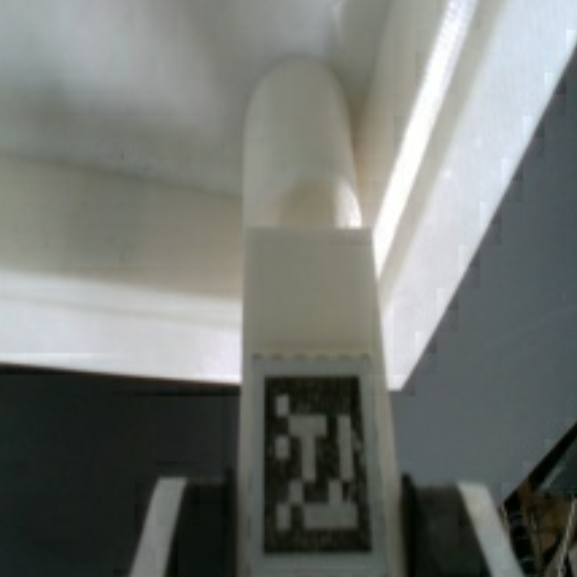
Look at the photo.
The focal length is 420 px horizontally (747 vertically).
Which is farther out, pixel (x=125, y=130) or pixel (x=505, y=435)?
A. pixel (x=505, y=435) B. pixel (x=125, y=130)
A. pixel (x=505, y=435)

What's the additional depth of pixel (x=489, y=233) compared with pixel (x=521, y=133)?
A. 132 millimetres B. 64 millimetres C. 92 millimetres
B. 64 millimetres

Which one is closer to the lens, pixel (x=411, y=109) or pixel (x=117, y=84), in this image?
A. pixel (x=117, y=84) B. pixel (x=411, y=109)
B. pixel (x=411, y=109)

